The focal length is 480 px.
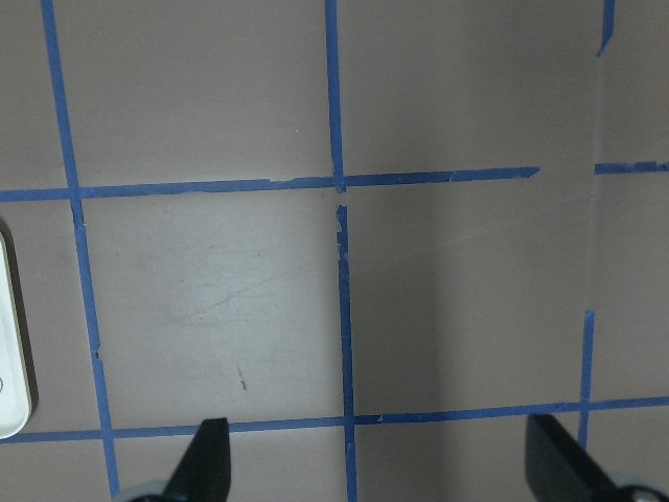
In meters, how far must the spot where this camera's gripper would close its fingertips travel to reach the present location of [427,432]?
0.365

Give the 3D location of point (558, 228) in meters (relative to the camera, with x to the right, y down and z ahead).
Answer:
(0.210, -0.023, 0.459)

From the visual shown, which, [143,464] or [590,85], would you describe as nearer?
[590,85]

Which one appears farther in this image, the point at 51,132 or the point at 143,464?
the point at 143,464

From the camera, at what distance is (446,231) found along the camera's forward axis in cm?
45.6

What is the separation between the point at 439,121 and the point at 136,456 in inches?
17.33

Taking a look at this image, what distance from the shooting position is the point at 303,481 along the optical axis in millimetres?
500

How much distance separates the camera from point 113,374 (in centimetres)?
47.1

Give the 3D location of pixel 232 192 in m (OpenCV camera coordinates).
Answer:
(-0.096, -0.055, 0.443)

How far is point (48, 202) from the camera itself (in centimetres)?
43.9

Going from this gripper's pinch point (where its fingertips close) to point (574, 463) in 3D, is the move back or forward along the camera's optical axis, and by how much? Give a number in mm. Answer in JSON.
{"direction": "back", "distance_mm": 43}

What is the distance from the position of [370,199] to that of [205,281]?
17.3cm

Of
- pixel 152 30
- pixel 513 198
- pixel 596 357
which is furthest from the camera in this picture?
pixel 596 357

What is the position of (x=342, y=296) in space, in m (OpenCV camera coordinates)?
(0.005, 0.042, 0.465)

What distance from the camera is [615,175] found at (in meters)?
0.452

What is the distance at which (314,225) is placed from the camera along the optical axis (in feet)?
1.479

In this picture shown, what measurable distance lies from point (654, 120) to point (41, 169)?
559 mm

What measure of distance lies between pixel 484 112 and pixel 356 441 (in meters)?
0.343

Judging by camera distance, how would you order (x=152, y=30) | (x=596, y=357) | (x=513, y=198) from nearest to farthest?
(x=152, y=30), (x=513, y=198), (x=596, y=357)

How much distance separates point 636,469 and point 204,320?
1.560 ft

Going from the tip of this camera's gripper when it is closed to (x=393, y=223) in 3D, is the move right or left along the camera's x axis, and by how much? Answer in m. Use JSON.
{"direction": "right", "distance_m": 0.040}

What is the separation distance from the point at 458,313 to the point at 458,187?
0.398 feet

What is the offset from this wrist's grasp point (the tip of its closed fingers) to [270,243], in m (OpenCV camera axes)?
(-0.075, -0.067, 0.292)

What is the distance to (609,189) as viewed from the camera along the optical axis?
454 mm

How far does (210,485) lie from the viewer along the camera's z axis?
124 mm

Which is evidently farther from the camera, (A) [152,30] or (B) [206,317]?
(B) [206,317]

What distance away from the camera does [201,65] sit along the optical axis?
0.421 meters
